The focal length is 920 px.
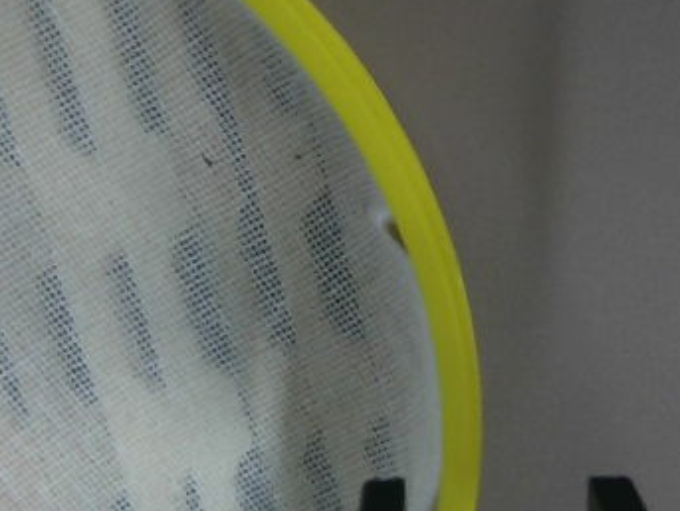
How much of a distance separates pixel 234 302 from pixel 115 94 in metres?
0.047

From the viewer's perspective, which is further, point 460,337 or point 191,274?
point 191,274

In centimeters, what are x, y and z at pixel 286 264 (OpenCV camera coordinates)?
(-1.1, 0.2, 18.8)

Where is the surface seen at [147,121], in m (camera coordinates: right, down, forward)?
(-0.037, -0.026, 0.183)

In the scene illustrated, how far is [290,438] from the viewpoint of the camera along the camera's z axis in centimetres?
19.5

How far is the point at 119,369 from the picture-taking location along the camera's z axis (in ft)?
0.637

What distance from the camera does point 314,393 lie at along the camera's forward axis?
0.193 m

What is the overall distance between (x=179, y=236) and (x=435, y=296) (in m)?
0.062

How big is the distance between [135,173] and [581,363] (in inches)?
4.31

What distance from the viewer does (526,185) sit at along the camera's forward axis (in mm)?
205

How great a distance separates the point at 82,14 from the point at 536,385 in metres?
0.128

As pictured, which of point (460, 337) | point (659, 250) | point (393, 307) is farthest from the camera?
point (659, 250)

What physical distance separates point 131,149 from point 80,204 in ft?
0.050

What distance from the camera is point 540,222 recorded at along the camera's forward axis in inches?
8.14

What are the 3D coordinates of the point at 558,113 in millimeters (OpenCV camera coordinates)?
(49, -32, 201)

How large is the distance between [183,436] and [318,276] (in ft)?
0.144

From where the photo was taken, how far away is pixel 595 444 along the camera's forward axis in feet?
0.715

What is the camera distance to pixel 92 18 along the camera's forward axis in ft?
0.588

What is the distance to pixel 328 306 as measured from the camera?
7.45 inches

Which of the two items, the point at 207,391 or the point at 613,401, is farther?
the point at 613,401

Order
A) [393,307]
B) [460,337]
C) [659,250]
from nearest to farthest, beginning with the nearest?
[460,337] < [393,307] < [659,250]

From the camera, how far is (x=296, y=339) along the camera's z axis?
7.52 inches
